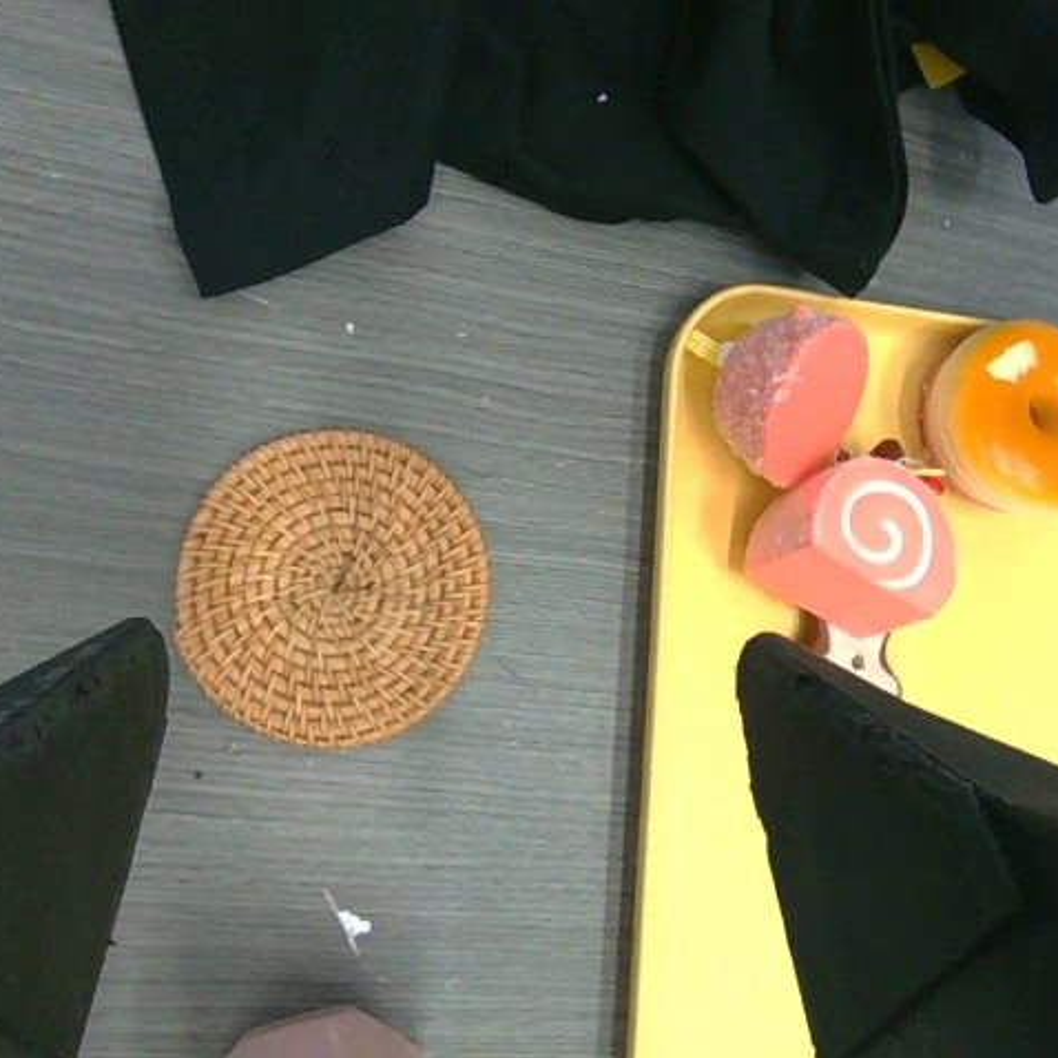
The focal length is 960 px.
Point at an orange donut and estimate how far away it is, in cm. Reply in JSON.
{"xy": [1025, 421], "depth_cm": 32.4}
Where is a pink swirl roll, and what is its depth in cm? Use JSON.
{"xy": [851, 554], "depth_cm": 29.4}
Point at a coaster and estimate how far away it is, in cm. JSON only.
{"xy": [335, 558], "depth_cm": 29.5}
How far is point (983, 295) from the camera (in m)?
0.36
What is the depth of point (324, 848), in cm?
29.7
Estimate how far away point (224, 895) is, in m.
0.29
